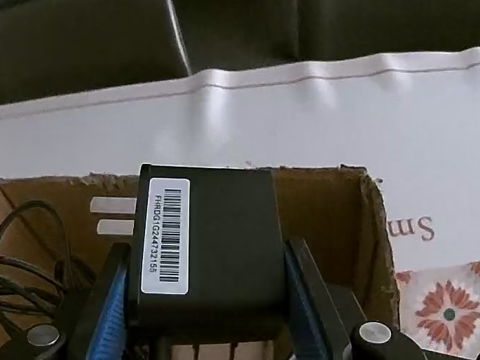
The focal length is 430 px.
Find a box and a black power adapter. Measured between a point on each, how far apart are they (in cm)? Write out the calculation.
Box: at (329, 207), depth: about 22.0 cm
Black power adapter: at (208, 248), depth: about 11.0 cm
Offset across the image: about 6.5 cm
Depth offset = 22.0 - 11.0 = 11.0 cm
Distance = sqrt(offset across the image^2 + depth offset^2) = sqrt(6.5^2 + 11.0^2) = 12.8 cm
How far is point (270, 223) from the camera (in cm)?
11.7
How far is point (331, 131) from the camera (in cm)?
43.7
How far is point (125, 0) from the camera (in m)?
0.58
